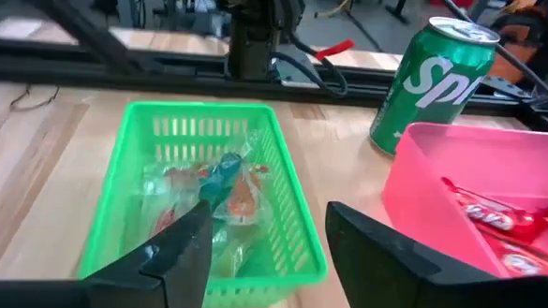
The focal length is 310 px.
distance camera to the green basket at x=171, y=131 ... 24.5 cm
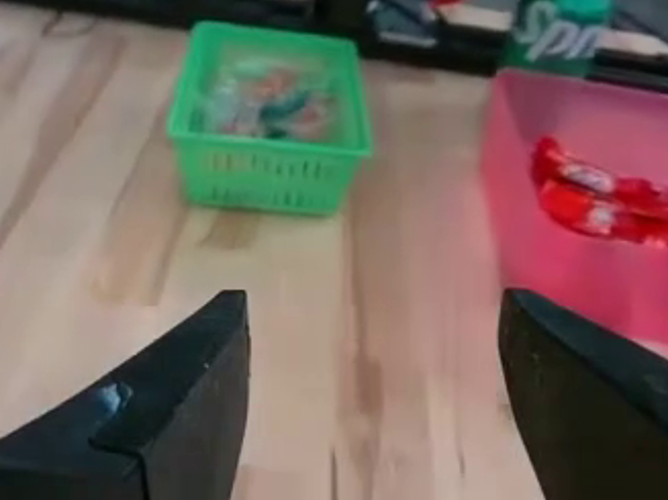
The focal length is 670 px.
distance camera to the green can ... 45.6 cm
